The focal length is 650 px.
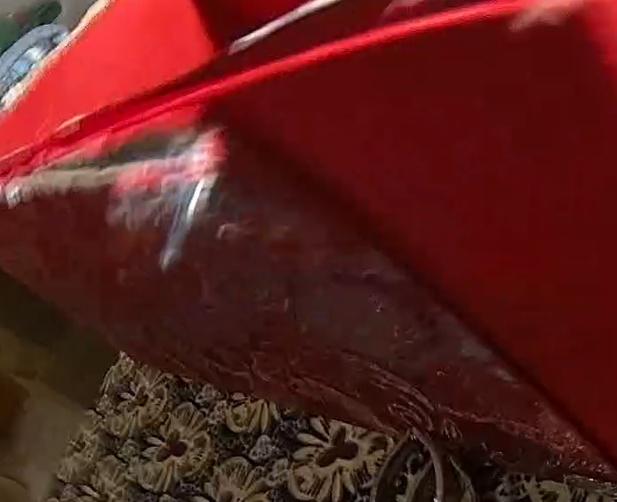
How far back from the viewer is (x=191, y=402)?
0.961 feet

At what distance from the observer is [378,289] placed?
0.110m

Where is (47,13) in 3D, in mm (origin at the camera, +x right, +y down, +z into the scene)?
(-350, -325, 799)

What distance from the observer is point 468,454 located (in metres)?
0.176

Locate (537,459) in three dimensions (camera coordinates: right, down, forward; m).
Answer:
(0.056, 0.050, 0.150)

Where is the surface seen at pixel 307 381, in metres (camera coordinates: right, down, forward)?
(-0.001, 0.037, 0.187)

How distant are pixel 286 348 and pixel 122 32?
0.761ft

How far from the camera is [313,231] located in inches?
4.01

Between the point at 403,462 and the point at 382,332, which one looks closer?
the point at 382,332

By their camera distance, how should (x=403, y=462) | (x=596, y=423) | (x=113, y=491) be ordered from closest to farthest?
(x=596, y=423) → (x=403, y=462) → (x=113, y=491)

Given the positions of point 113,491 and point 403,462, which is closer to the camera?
point 403,462

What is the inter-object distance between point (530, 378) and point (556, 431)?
0.023 m

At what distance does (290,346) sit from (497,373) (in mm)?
60

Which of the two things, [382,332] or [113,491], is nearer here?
[382,332]

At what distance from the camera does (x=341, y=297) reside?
0.120 metres

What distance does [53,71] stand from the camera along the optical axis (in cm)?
30.3

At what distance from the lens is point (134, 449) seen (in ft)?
0.991

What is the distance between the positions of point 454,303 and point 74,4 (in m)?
1.252

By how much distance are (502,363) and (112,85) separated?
274 mm

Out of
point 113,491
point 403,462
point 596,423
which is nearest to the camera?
point 596,423

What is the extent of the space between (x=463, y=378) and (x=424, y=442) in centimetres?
7.3

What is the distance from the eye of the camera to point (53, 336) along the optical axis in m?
1.242

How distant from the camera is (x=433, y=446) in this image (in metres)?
0.186
